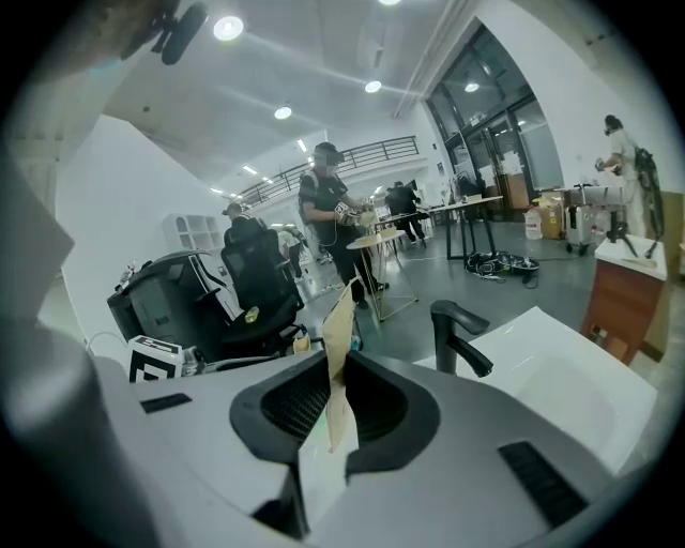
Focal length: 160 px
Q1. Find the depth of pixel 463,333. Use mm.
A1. approximately 876 mm

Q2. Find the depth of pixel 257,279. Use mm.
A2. approximately 1232 mm

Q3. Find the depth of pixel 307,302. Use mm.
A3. approximately 2305 mm

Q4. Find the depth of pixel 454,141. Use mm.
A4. approximately 3408 mm

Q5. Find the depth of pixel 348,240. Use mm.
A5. approximately 1434 mm

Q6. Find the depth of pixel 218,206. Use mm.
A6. approximately 2945 mm

